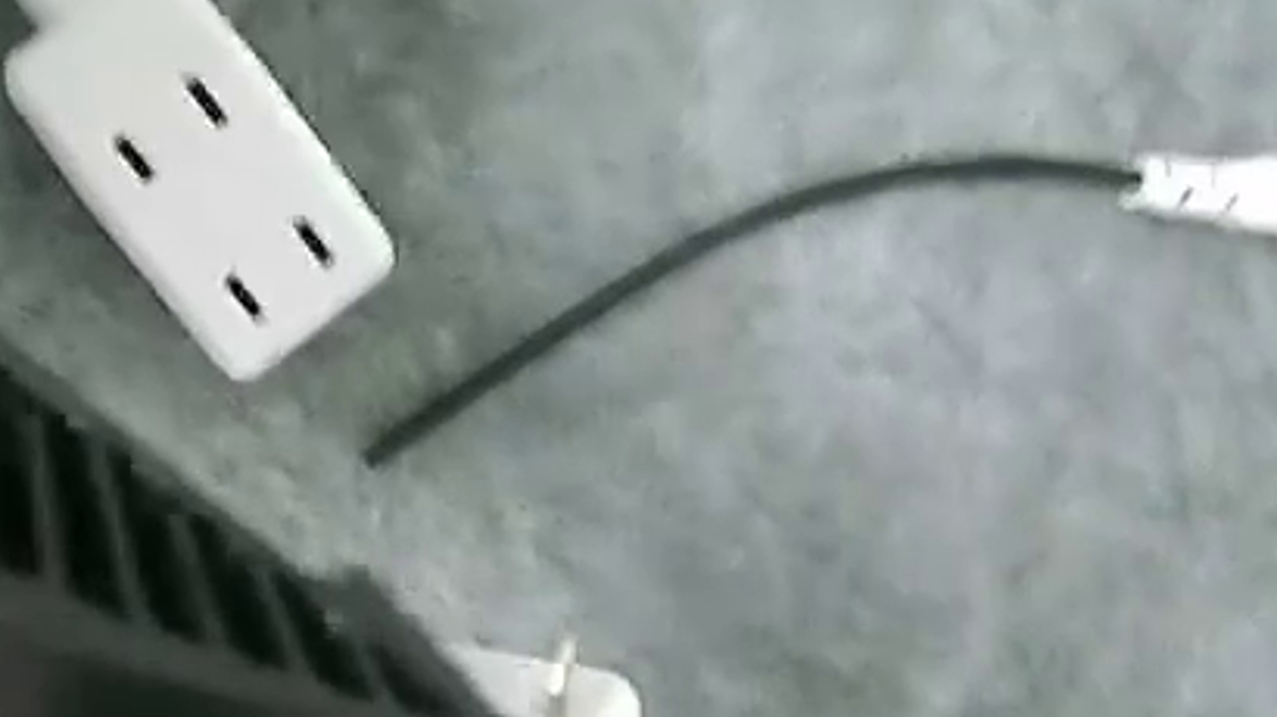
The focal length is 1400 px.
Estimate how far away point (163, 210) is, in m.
0.187
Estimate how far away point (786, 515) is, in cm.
23.5
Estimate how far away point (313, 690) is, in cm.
7.4
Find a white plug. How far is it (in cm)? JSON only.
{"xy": [179, 141], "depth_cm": 18.5}
